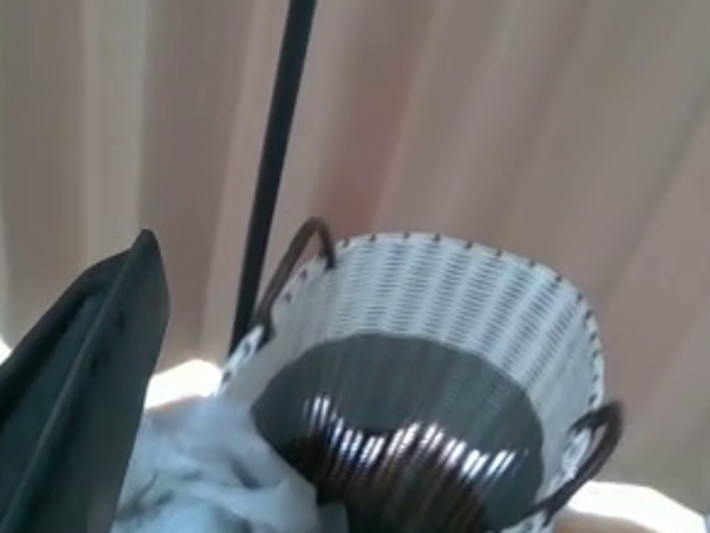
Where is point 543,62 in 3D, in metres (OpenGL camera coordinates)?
(0.206, 0.220, -0.854)

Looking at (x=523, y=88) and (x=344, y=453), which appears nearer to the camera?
(x=523, y=88)

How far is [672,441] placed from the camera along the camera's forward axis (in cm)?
118.4

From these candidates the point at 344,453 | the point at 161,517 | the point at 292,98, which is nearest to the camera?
the point at 161,517

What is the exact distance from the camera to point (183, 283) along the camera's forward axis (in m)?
1.13

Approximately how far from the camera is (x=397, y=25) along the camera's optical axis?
86.4 centimetres

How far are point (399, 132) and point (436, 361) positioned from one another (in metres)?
0.29

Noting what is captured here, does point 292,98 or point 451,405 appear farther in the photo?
point 451,405

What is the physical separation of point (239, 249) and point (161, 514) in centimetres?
59.4

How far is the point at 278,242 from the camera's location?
3.450ft

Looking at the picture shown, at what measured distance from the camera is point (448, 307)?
0.96 metres

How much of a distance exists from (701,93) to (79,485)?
860 millimetres

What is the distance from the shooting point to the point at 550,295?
929 millimetres

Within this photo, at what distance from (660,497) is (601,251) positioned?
52.4 cm

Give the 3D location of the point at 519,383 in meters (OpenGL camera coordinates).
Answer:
(0.207, -0.146, -0.971)

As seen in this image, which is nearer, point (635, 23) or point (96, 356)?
point (96, 356)

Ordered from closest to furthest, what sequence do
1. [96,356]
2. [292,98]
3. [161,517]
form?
[96,356] < [161,517] < [292,98]

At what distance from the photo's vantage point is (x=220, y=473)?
21.39 inches

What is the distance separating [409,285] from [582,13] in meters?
0.35

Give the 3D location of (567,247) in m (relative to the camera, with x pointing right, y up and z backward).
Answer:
(0.273, 0.024, -0.994)

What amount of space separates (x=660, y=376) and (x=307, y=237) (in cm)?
63.9

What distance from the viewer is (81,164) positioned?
3.420ft

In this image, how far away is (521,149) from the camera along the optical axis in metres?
0.92
